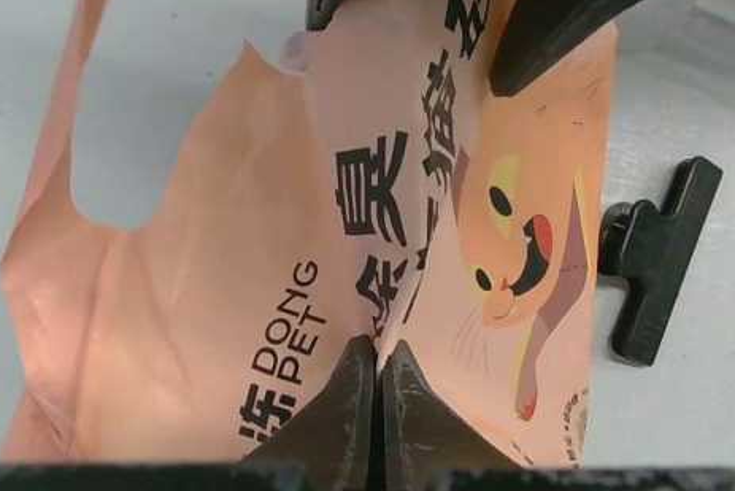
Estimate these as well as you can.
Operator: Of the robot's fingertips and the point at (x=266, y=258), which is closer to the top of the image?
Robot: the point at (x=266, y=258)
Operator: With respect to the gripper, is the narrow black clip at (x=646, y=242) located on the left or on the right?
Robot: right
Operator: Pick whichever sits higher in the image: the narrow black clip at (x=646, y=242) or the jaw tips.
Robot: the narrow black clip at (x=646, y=242)
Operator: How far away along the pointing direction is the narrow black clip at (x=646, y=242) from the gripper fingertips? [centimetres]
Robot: roughly 10.8 cm
